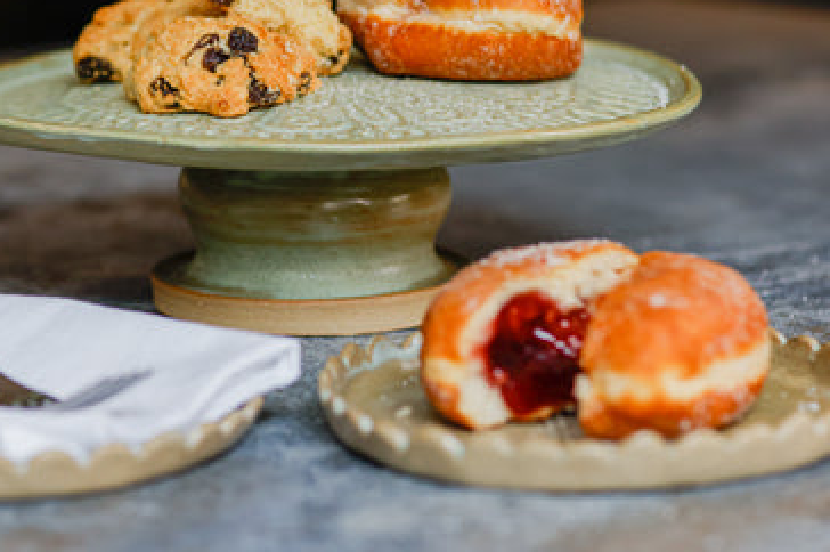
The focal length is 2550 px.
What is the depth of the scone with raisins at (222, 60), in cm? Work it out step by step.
Endpoints: (126, 75), (320, 83)
Actual span: about 7.1 cm
Span in pixels = sqrt((320 - 126)^2 + (83 - 75)^2) = 194 px
Depth = focal length * actual span / span in pixels = 2550 * 7.1 / 194 = 93.3 cm
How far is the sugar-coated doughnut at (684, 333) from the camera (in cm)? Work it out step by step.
Endpoints: (581, 348), (772, 346)
Actual span: about 5.8 cm
Span in pixels = sqrt((772 - 581)^2 + (348 - 346)^2) = 191 px
Depth = focal length * actual span / span in pixels = 2550 * 5.8 / 191 = 77.4 cm
